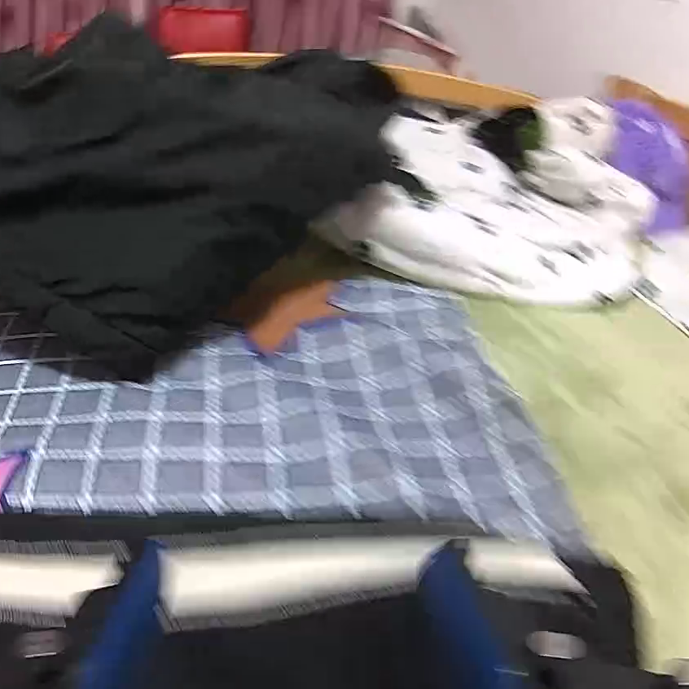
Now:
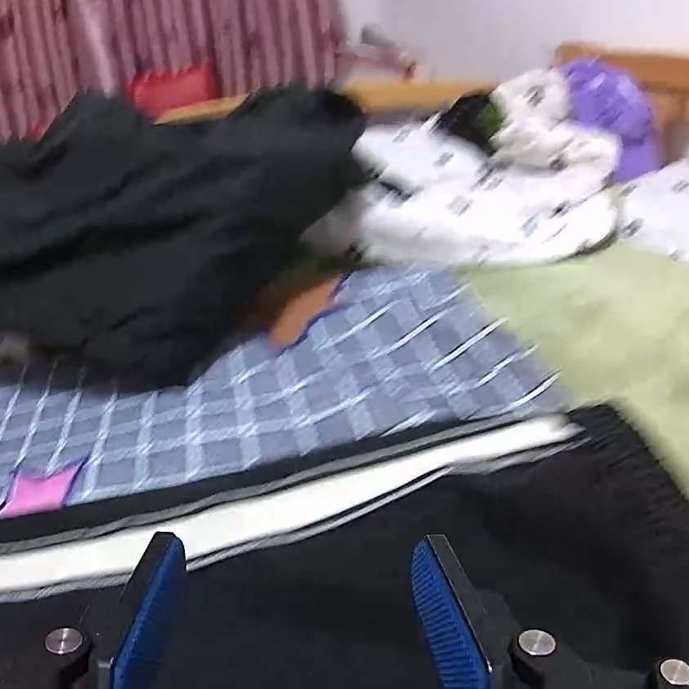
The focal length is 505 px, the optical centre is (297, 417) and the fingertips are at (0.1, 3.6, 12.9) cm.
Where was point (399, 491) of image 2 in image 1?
[376, 589]
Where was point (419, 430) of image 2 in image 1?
[411, 522]
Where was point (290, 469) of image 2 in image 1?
[259, 520]
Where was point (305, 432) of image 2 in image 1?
[277, 471]
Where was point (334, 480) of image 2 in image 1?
[306, 548]
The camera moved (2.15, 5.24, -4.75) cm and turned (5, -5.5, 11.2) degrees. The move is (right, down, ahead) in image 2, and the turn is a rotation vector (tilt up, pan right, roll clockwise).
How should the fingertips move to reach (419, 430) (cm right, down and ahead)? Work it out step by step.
Match in image 1: (411, 522)
Lens distortion: small
Corrected for the turn = (411, 522) rotated by (-5, 5.5, -11.2) degrees = (490, 542)
Disparity in y = 542 - 430 = 112 px
Pixels from centre = 542 - 417 = 125 px
Depth = (focal length * move down - pixels from centre * move ahead) / disparity = (505 * 5.24 - 125 * (-4.75)) / 112 = (2646.2 - (-593.75)) / 112 = 3239.95 / 112 = 28.9 cm
Right of the camera = (x - centre x) * depth / focal length = (419 - 297) * 28.9 / 505 = 7.0 cm
Down from the camera = (y - centre y) * depth / focal length = (430 - 417) * 28.9 / 505 = 0.7 cm
From the fingertips = (right, down, depth) - fingertips = (7.0, 0.7, 28.9) - (0.1, 3.6, 12.9) = (6.9, -2.9, 16.0) cm
Is that point where the fingertips would close? no
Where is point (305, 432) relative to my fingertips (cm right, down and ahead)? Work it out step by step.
Match in image 1: (277, 471)
Lens distortion: small
Corrected for the turn = (277, 471) rotated by (-5, 5.5, -11.2) degrees = (341, 514)
Disparity in y = 514 - 432 = 82 px
Pixels from centre = 514 - 417 = 97 px
Depth = (focal length * move down - pixels from centre * move ahead) / disparity = (505 * 5.24 - 97 * (-4.75)) / 82 = (2646.2 - (-460.75)) / 82 = 3106.95 / 82 = 37.9 cm
Right of the camera = (x - centre x) * depth / focal length = (305 - 297) * 37.9 / 505 = 0.6 cm
Down from the camera = (y - centre y) * depth / focal length = (432 - 417) * 37.9 / 505 = 1.1 cm
From the fingertips = (right, down, depth) - fingertips = (0.6, 1.1, 37.9) - (0.1, 3.6, 12.9) = (0.5, -2.5, 25.0) cm
Is that point where the fingertips would close? no
